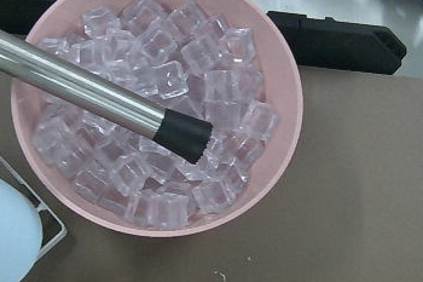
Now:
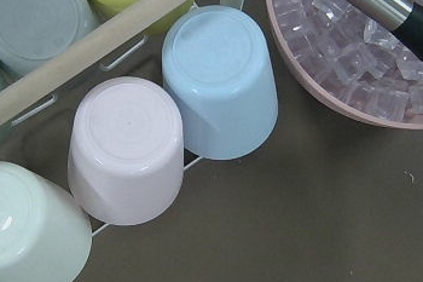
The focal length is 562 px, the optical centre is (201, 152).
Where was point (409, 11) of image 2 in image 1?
[161, 118]
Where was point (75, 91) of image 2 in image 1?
out of view
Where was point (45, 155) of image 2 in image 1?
out of view
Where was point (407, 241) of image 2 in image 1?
out of view
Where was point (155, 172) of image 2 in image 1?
out of view
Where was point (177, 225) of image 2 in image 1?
out of view
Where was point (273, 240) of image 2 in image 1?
out of view
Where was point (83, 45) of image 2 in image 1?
out of view
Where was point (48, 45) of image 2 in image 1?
out of view
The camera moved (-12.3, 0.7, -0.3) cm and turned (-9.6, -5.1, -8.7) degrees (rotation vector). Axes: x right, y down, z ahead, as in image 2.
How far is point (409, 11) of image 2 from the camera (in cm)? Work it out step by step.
In image 1: (161, 118)
Lens distortion: small
Corrected for the turn = (161, 118) rotated by (9.6, 5.1, 8.7) degrees = (224, 20)
Parallax in x = 224 - 409 = -185 px
Pixels from centre = 224 - 201 = 23 px
Depth = (focal length * move right - pixels from centre * move ahead) / parallax = (562 * (-12.3) - 23 * (-0.3)) / (-185) = (-6912.6 - (-6.9)) / (-185) = -6905.7 / (-185) = 37.3 cm
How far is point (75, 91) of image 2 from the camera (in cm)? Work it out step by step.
In image 1: out of view, so can't triangulate
Estimated depth ≈ 45.6 cm
